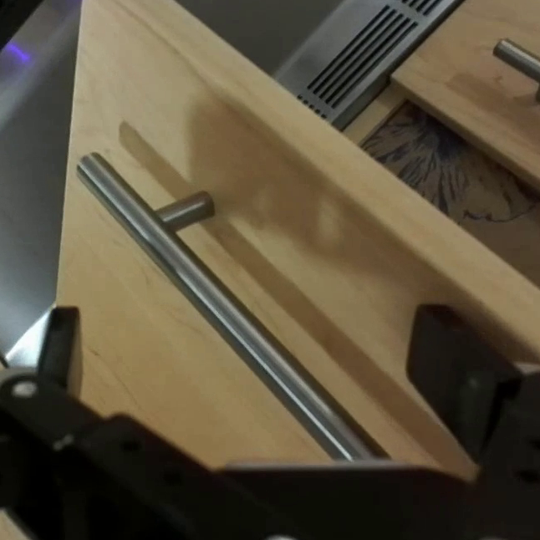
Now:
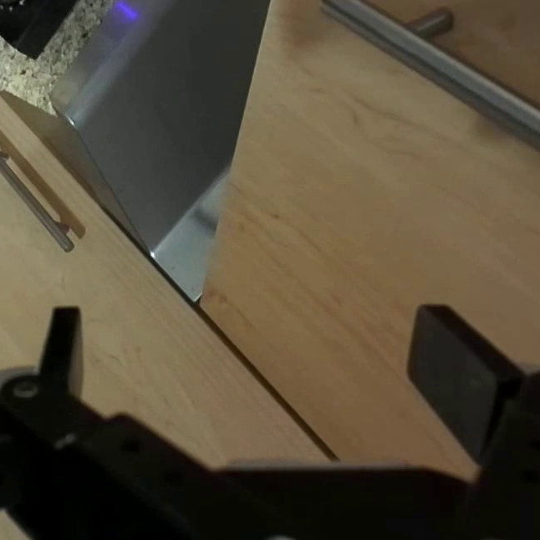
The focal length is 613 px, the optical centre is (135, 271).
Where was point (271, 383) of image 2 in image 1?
hidden
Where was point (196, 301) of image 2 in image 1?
hidden
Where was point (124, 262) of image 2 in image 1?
out of view
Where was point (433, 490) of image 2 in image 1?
on the gripper
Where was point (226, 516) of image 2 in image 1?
on the gripper
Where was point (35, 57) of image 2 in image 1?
out of view
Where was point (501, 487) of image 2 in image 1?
on the gripper
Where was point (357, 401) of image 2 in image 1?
out of view
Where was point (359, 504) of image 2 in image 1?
on the gripper
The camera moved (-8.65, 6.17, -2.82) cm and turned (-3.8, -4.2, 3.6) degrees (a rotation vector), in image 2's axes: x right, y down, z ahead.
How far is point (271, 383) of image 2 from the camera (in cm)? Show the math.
In image 1: hidden, so can't triangulate
Estimated depth ≈ 52.6 cm
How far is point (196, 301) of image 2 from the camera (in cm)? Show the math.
In image 1: hidden, so can't triangulate
Estimated depth ≈ 56.0 cm
